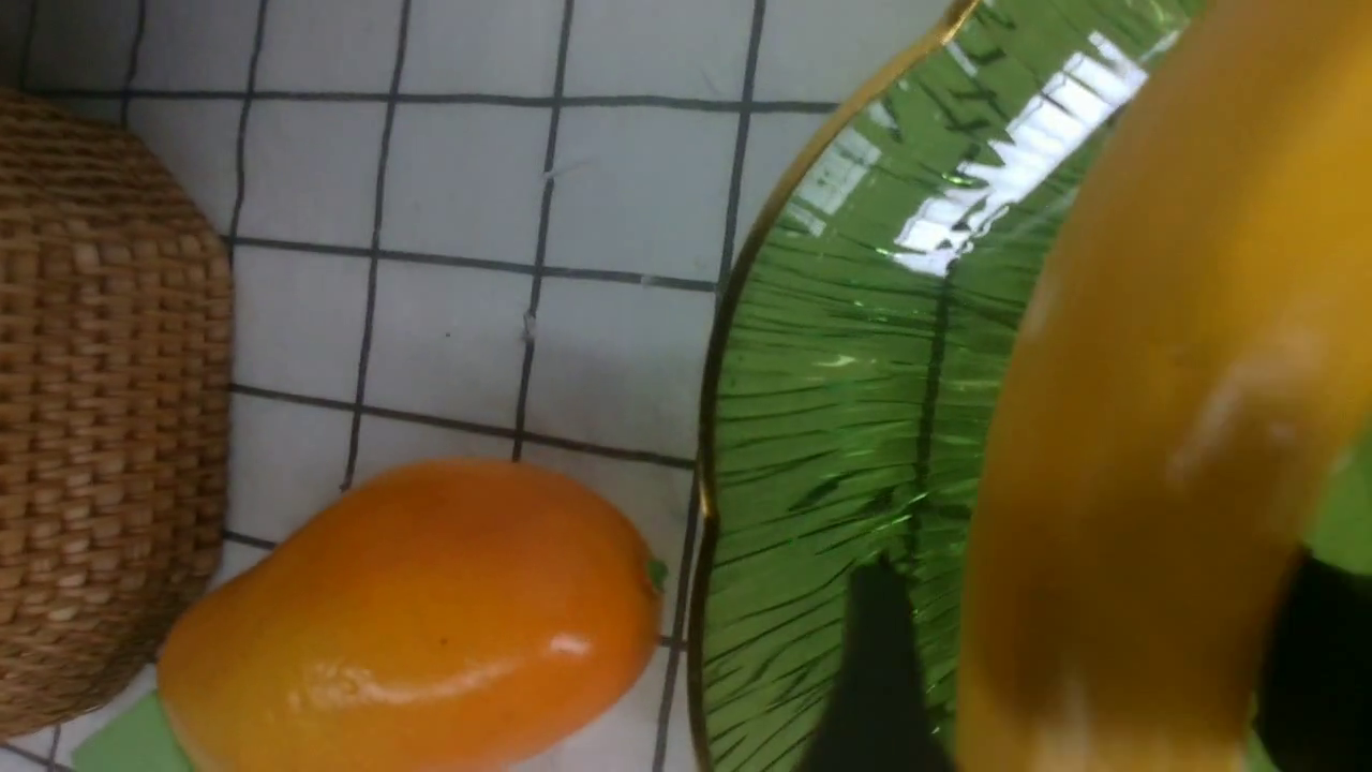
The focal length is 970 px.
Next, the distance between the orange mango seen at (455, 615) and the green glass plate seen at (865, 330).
approx. 9.1 cm
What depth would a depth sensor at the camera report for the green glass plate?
approx. 18.0 cm
